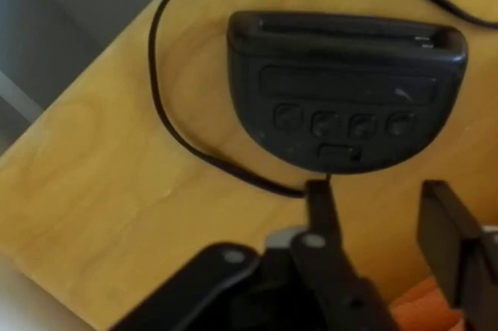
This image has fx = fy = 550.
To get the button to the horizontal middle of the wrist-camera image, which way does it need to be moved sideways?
left

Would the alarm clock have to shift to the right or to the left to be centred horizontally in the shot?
left

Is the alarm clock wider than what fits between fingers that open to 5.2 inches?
no

